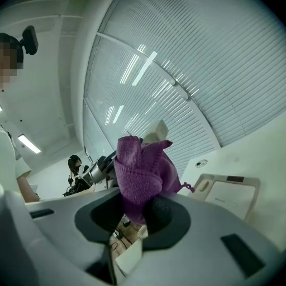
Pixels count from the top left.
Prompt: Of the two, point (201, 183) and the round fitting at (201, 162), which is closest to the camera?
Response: Of point (201, 183) and the round fitting at (201, 162), the lower depth value goes to point (201, 183).

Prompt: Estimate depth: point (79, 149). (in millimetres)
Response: In this image, the depth of point (79, 149) is roughly 3264mm.

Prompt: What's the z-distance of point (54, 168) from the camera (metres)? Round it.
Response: Point (54, 168) lies at roughly 2.29m from the camera.

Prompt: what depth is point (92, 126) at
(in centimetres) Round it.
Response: The distance between the lens and point (92, 126) is 142cm.

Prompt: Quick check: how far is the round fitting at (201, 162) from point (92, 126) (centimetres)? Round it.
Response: The 3D distance between the round fitting at (201, 162) and point (92, 126) comes to 168cm.

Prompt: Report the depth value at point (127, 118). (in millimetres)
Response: From the lens, point (127, 118) is about 765mm away.

